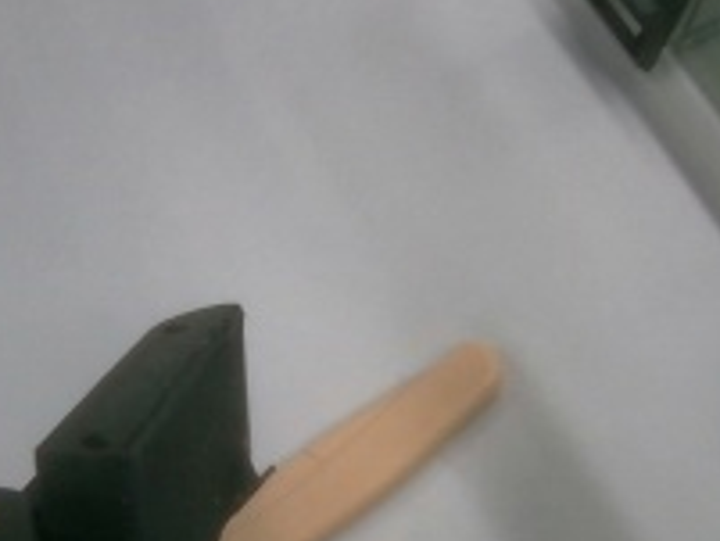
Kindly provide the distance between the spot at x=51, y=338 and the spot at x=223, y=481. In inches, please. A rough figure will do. About 4in
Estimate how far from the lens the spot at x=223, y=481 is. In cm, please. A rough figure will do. About 9cm
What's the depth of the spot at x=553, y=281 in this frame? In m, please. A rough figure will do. About 0.16m
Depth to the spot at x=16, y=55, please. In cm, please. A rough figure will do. About 20cm
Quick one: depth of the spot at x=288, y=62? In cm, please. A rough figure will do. About 19cm
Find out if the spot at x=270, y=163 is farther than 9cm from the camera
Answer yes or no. Yes
